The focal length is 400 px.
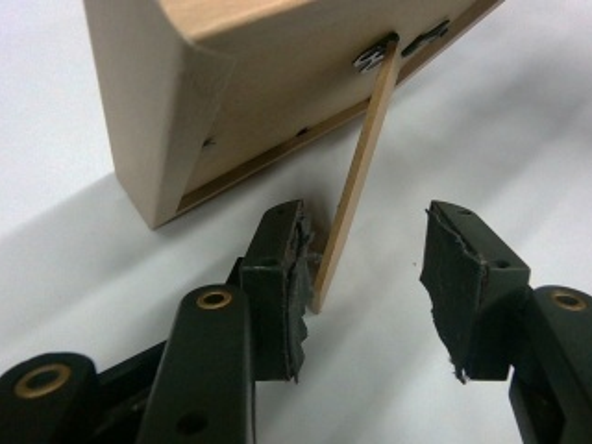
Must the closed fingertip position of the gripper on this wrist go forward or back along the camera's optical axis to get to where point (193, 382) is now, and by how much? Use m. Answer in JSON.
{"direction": "back", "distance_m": 0.059}

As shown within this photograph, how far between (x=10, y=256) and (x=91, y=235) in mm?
25

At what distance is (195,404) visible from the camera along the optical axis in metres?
0.049

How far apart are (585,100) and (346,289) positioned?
0.198 meters

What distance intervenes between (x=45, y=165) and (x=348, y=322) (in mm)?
130

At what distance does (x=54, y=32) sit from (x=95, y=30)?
0.529 ft

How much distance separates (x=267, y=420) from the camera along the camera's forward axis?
125 mm

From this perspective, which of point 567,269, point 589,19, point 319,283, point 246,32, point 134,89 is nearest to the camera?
point 246,32

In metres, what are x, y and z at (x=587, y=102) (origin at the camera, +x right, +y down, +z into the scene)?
(0.174, -0.071, 0.224)

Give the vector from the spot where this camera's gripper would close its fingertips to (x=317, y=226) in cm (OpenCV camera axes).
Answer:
(-1.0, -0.6, 5.0)

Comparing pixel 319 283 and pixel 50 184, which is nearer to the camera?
pixel 319 283

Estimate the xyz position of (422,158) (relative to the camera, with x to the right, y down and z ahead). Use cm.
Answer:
(6.0, -3.0, 18.6)

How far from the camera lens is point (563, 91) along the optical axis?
22.6cm

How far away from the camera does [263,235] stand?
0.086 meters

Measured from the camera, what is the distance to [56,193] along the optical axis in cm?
15.6

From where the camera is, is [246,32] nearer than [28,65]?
Yes

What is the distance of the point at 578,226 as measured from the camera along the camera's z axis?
0.177 m

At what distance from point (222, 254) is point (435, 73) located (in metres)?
0.157

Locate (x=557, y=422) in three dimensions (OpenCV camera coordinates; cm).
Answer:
(3.7, 2.8, 5.3)

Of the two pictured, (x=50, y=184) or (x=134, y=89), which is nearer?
(x=134, y=89)

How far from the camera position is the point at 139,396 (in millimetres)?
66

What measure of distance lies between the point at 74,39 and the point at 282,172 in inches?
4.73

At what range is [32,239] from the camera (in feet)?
0.480

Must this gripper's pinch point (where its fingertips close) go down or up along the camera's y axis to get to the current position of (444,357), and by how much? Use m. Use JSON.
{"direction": "down", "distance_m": 0.041}

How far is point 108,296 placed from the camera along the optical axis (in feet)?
0.456

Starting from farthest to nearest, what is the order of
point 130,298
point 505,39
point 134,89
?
1. point 505,39
2. point 130,298
3. point 134,89

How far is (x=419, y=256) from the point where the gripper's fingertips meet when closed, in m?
0.057
